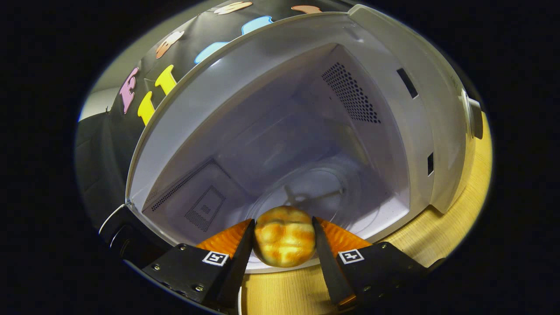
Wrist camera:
Q1. Work out how far the spot at pixel (282, 216) is from the camera's viewpoint. Use inches. Format: JSON
A1. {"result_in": 4.8}

Q2. Guess how far the spot at pixel (381, 229) is from the lens. Use inches. Format: JSON
A2. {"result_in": 4.0}

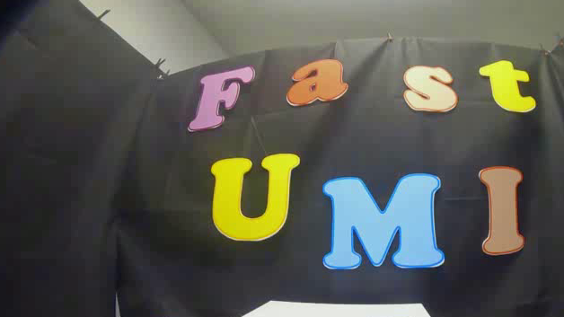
Q3. Work out how far the spot at pixel (169, 213) is from the camera's viewpoint. Use inches. Format: JSON
A3. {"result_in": 39.0}

Q4. Guess how far the spot at pixel (177, 174) is from the lens. Use inches. Format: JSON
A4. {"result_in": 41.6}

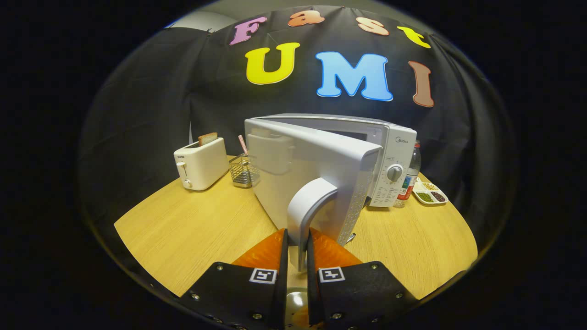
Q5. Work out how far the spot at pixel (189, 160) is from the camera's viewpoint. Use inches. Format: JSON
A5. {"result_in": 14.7}

Q6. Guess how far the wooden table at pixel (183, 229) is from the lens. Use inches. Format: JSON
A6. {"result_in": 10.6}

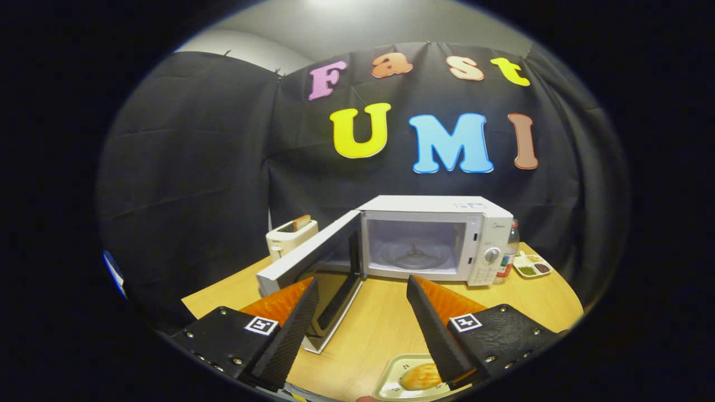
Q7. Work out how far the spot at pixel (213, 221) is from the camera's viewpoint. Use inches. Format: JSON
A7. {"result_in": 25.6}

Q8. Guess how far the wooden table at pixel (380, 324) is from the lens. Use inches. Format: JSON
A8. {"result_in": 12.4}

